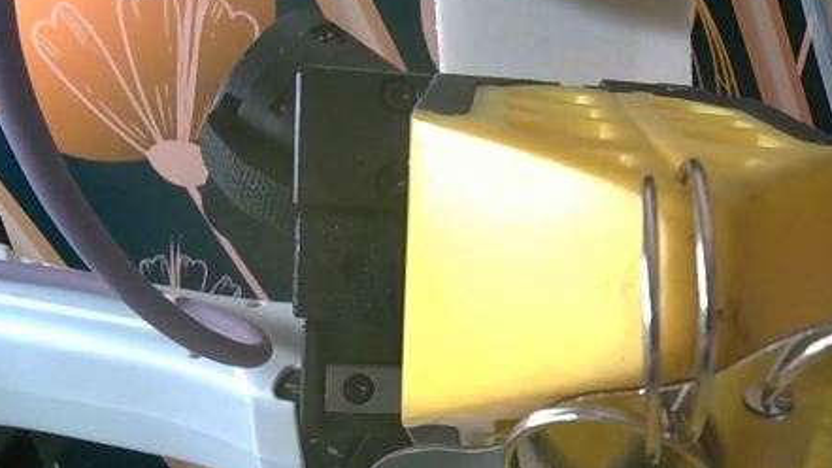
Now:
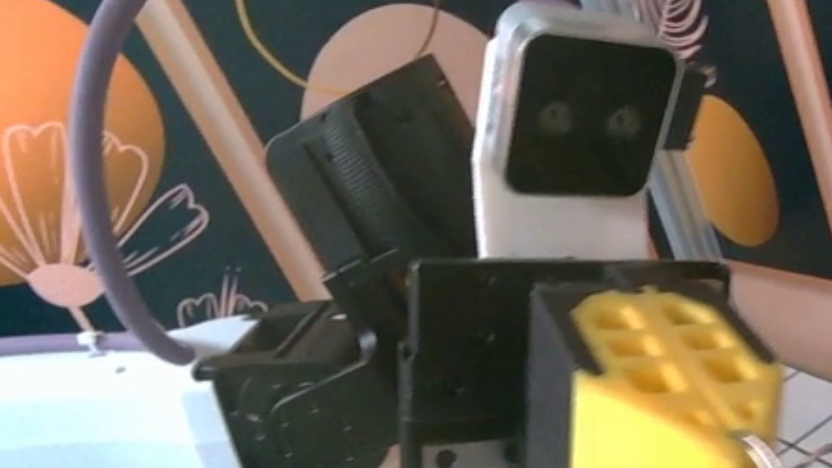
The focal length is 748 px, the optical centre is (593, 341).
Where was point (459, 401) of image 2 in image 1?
moved
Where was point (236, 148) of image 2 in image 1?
[351, 15]
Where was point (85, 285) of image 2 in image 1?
[199, 166]
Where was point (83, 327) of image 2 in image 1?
[201, 208]
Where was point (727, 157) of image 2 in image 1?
out of view
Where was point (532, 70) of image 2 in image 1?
moved
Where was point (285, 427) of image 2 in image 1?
moved
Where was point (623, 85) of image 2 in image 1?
moved
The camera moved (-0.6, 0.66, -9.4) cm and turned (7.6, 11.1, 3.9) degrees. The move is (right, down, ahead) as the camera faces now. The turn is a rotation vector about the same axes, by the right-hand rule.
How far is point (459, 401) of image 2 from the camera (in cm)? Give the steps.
In image 1: it moved, so can't triangulate
Depth ≈ 20.0 cm
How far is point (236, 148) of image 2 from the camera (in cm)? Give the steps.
In image 1: (351, 15)
Lens distortion: small
Without the rotation = (351, 15) rotated by (-7.6, -11.1, -3.9) degrees = (175, 127)
Shift in x = 175 − 236 = -61 px
Pixels from centre = 175 − 593 = -418 px
Depth = (focal length × move right − pixels from centre × move ahead) / shift = (748 × (-0.6) − (-418) × (-9.4)) / (-61) = (-448.8 − 3929.2) / (-61) = -4378 / (-61) = 71.8 cm
